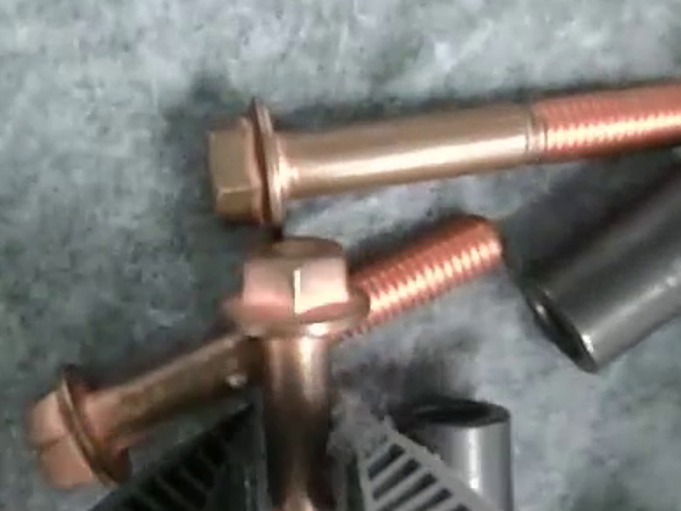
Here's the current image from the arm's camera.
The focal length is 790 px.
Compute the depth of the point at (341, 7) in camera coordinates. Tell me briefly.
Looking through the camera, the point at (341, 7) is about 12.4 cm away.
Compute the depth of the point at (141, 234) in camera coordinates. Tell me briefly.
Looking through the camera, the point at (141, 234) is about 12.0 cm away.
Compute the depth of the point at (630, 178) in camera coordinates. Tell me briefly.
Looking through the camera, the point at (630, 178) is about 13.0 cm away.
